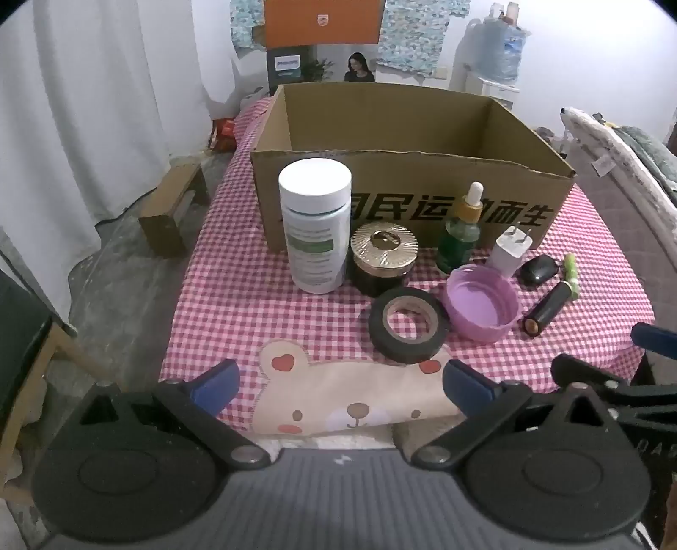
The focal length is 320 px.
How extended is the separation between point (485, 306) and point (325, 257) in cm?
14.4

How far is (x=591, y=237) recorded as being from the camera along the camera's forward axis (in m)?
0.340

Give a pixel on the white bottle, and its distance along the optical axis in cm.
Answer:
(315, 224), 20.6 cm

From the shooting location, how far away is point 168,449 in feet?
0.179

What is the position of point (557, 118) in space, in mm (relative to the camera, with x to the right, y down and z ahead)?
(1575, -1242, 1660)

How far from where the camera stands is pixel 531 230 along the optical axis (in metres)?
0.284

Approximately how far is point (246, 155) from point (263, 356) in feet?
1.052

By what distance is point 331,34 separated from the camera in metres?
0.929

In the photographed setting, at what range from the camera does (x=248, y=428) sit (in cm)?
19.9

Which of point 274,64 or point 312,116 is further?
point 274,64

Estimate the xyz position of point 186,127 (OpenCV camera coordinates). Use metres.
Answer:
(-0.803, -0.833, 1.341)

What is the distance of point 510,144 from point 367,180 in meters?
0.242

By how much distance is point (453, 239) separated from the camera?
24.9cm

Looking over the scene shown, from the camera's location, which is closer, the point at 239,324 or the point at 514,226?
the point at 239,324

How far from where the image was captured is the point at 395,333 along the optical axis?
0.238m

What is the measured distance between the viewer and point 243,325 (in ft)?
0.791

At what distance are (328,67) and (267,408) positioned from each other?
1291 mm

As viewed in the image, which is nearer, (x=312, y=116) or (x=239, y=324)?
(x=239, y=324)
